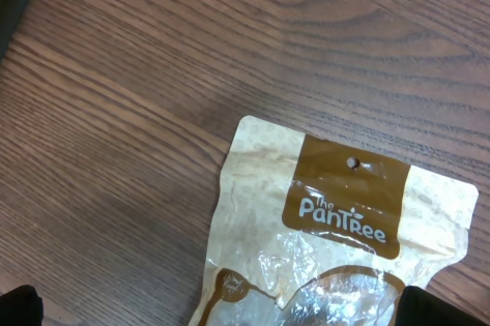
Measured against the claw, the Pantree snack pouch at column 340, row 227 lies right.
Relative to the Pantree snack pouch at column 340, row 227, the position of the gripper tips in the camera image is lower.
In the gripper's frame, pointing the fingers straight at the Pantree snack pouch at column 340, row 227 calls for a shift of 7.5 centimetres right and 3.6 centimetres down.
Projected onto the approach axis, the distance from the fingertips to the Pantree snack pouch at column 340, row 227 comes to 9.7 centimetres.
